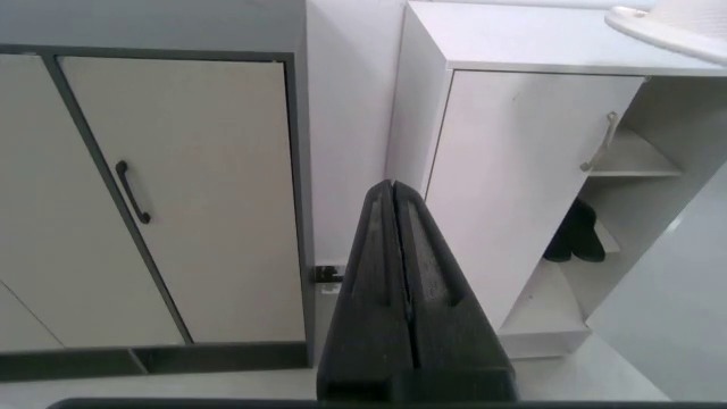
Prompt: What's the z-distance of the surface at (178, 389) from the camera in meters? Tell me briefly.
Response: Approximately 0.803 m.

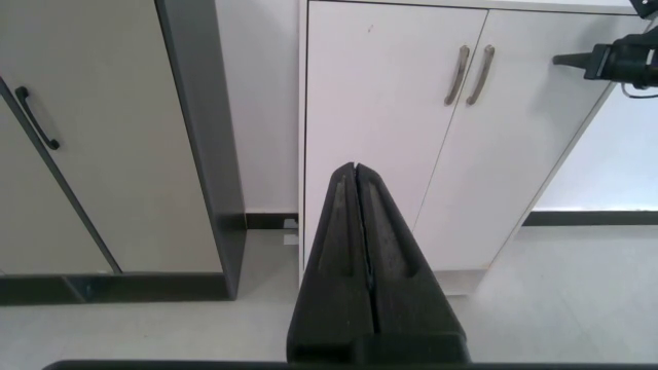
Prompt: What's the z-distance of the surface at (464, 36) from the camera in meters? Tell me briefly.
Response: Approximately 0.465 m.

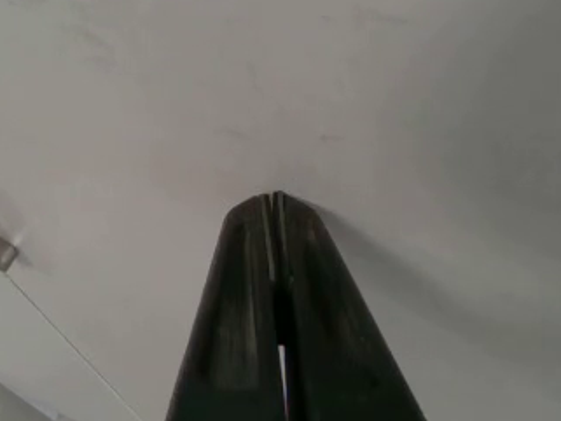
Prompt: What's the z-distance of the surface at (112, 42) from the camera in meters? Tell me briefly.
Response: Approximately 0.131 m.

